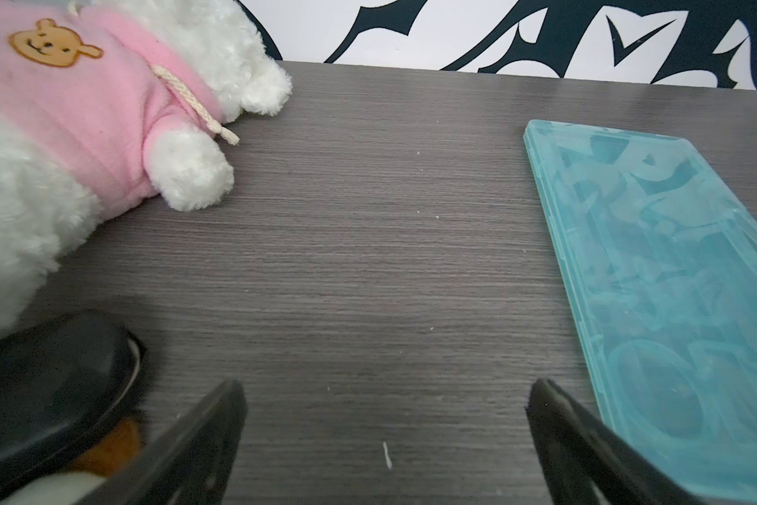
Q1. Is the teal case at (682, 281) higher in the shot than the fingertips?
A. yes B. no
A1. A

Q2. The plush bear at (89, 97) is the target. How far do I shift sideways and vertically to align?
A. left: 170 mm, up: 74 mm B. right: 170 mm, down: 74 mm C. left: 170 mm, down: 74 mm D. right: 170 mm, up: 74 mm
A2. A

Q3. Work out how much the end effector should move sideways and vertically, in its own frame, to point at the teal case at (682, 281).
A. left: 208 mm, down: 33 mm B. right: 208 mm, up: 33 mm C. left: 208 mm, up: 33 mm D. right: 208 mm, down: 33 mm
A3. D

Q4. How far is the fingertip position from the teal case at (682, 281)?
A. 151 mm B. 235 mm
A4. B

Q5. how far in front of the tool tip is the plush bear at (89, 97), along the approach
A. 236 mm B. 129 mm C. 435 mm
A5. B

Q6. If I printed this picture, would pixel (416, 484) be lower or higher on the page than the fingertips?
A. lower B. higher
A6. A

